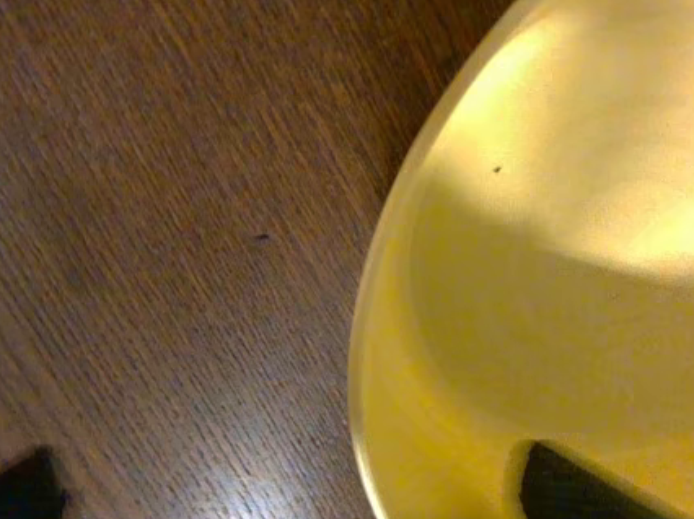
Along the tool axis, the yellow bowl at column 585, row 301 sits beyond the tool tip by 2.3 centimeters.
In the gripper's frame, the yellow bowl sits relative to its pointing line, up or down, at 2.3 centimeters up.
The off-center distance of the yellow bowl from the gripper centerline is 5.9 centimeters to the right.
